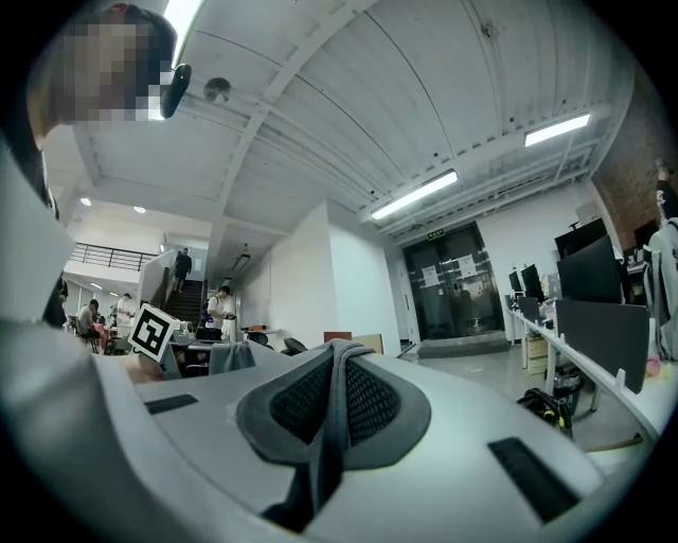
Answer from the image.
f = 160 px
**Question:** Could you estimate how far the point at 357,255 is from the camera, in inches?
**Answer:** 96.7 inches

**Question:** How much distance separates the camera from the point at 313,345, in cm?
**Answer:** 207.7 centimetres

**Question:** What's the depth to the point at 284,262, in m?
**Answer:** 2.978 metres

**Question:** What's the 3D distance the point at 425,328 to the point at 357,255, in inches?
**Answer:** 102.7 inches

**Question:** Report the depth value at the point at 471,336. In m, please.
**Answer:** 2.620 metres

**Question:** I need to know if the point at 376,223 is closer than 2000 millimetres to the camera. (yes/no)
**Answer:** No

